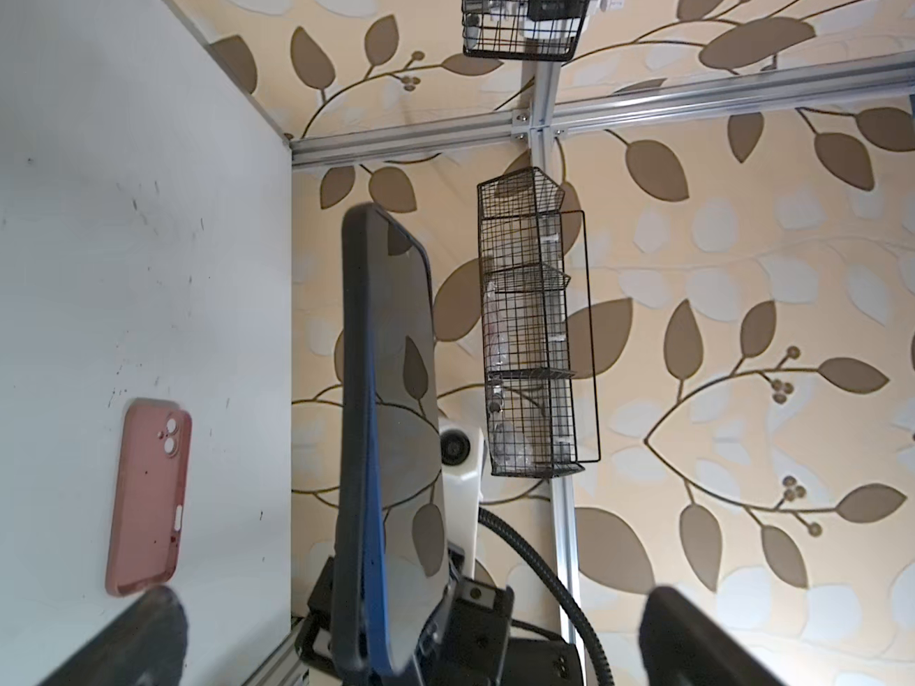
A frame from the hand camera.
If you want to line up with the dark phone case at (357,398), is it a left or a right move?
The dark phone case at (357,398)? left.
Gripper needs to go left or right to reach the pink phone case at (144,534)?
For the pink phone case at (144,534), it's left.
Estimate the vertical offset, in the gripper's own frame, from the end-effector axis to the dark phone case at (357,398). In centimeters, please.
It's 0.6 centimetres up.
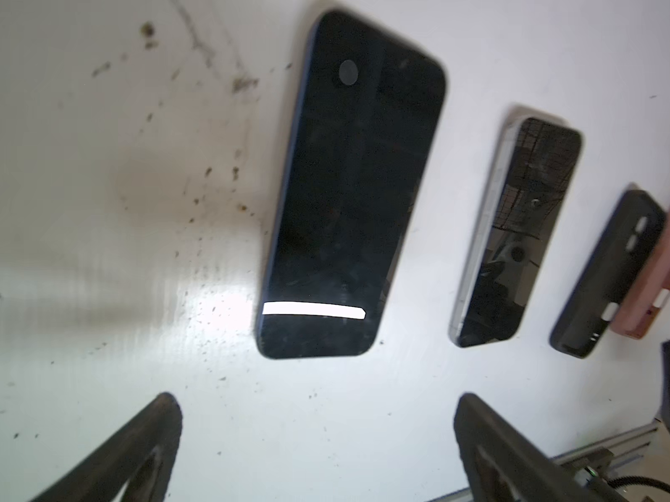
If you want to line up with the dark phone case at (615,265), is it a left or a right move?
The dark phone case at (615,265)? right.
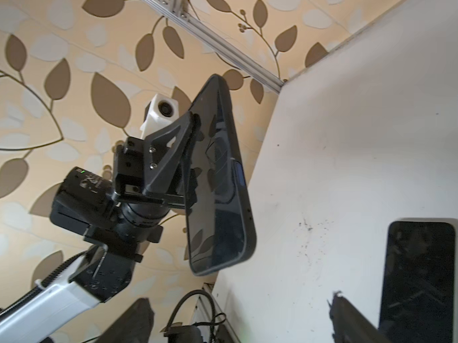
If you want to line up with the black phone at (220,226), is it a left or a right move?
The black phone at (220,226)? left.
